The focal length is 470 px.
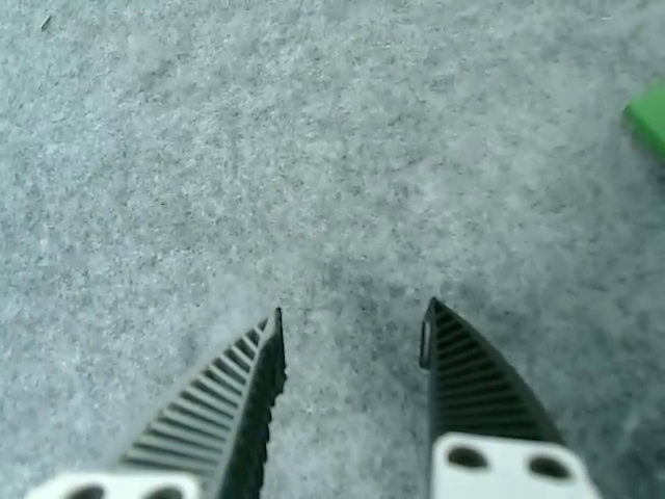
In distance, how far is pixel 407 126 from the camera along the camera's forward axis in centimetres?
14.9

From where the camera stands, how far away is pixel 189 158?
0.180m

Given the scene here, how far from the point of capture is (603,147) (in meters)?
0.138

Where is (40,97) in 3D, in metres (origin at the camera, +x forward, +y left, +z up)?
(0.215, 0.127, 0.066)

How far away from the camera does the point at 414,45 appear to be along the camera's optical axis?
15.9 cm

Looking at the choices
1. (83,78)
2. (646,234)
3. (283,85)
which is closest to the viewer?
(646,234)

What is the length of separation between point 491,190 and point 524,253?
2.1 cm

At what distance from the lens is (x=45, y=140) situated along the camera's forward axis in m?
0.211

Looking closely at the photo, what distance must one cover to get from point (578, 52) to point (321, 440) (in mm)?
142

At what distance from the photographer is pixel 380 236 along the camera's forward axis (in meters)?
0.141

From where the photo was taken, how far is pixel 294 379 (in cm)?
14.2

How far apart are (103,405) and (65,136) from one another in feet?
0.385

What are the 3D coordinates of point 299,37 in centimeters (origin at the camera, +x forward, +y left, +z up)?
(16.8, 0.8, 7.3)

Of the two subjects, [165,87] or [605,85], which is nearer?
[605,85]

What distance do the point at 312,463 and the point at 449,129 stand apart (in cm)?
10.8

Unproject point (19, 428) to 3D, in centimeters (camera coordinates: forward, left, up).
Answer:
(17.9, 11.5, -7.0)

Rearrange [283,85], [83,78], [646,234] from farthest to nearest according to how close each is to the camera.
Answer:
[83,78], [283,85], [646,234]

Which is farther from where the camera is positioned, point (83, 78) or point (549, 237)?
point (83, 78)

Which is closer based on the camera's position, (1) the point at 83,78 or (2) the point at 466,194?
(2) the point at 466,194

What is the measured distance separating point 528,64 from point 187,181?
124mm

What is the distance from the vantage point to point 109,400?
166 millimetres

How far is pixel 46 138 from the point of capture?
21.1 cm

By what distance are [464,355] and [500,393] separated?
0.013 metres
